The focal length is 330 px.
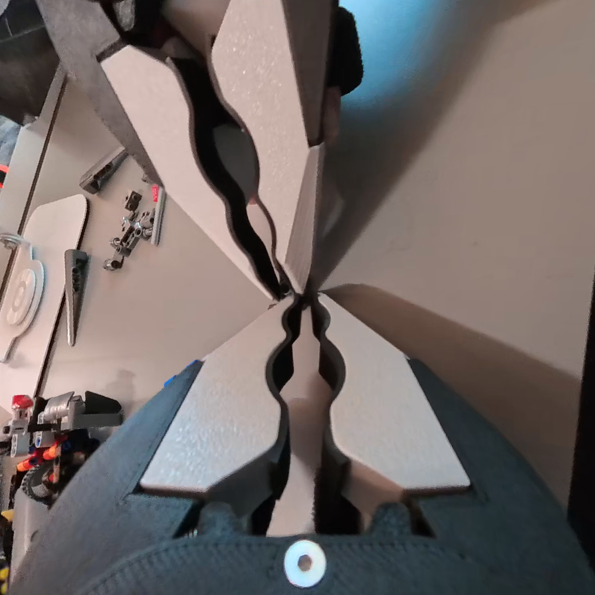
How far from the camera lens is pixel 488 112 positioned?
136 millimetres

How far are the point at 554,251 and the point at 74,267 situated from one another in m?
0.34

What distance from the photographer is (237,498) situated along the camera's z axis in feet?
0.21

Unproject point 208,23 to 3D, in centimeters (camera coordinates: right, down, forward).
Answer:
(-2.9, -8.9, 12.2)

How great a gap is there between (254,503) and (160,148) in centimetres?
12.1

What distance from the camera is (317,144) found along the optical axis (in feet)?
0.38

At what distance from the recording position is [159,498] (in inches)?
2.32

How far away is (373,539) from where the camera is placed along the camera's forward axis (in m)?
0.05

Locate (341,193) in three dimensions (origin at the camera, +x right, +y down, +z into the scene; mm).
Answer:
(22, -49, 168)

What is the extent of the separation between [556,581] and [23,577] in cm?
8.1

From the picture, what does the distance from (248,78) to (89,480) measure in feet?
0.38

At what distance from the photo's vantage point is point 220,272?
205 mm

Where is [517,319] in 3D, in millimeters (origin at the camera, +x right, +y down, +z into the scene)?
(73, 8, 109)

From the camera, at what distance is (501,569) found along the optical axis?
46 mm

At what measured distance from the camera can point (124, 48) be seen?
0.382 feet

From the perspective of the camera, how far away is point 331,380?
0.345ft
